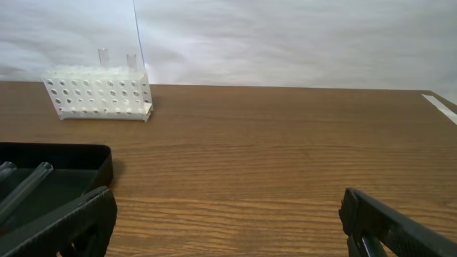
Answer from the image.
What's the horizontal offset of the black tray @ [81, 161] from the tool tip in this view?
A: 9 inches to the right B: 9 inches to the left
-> B
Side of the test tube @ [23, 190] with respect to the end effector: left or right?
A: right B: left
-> B
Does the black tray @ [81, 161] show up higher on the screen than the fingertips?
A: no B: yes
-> B
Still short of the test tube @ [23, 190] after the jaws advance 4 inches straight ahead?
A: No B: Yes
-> B
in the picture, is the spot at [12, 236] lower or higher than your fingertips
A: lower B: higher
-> A
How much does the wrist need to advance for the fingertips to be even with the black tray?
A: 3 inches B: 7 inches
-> B
